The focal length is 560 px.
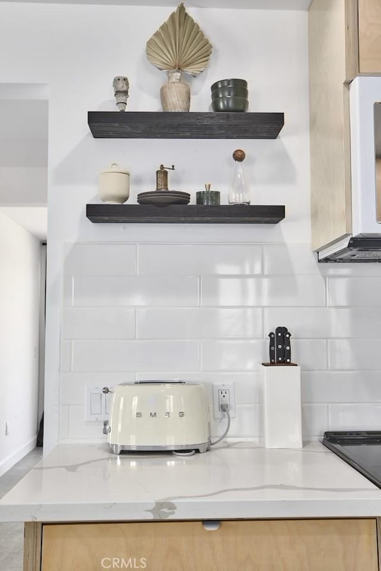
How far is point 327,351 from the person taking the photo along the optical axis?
187 centimetres

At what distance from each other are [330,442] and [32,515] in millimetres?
943

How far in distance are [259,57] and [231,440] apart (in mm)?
1311

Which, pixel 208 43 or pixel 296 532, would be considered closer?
pixel 296 532

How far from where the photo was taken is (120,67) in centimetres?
193

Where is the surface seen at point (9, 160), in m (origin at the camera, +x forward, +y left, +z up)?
(3.80, 1.23, 0.85)

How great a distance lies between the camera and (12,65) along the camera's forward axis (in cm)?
191

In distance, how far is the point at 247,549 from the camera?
4.12 ft

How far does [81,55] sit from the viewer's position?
193 cm

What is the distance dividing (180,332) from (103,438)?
419mm

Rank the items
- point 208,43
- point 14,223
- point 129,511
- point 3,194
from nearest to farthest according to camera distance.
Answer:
point 129,511 → point 208,43 → point 3,194 → point 14,223

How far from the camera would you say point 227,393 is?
5.99 feet

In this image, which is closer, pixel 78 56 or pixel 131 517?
pixel 131 517

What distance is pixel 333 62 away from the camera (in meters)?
1.64

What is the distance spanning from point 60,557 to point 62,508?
13cm

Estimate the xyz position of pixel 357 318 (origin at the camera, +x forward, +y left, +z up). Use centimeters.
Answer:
(188, -56, -11)

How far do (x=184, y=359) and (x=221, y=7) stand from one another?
122cm

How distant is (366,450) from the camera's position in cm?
167

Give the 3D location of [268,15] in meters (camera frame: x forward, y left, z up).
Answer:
(1.96, -0.27, 0.95)

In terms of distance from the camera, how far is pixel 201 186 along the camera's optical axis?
6.25 feet

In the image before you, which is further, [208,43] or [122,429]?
[208,43]

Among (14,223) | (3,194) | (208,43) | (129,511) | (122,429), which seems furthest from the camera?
(14,223)

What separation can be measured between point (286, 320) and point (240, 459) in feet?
1.67
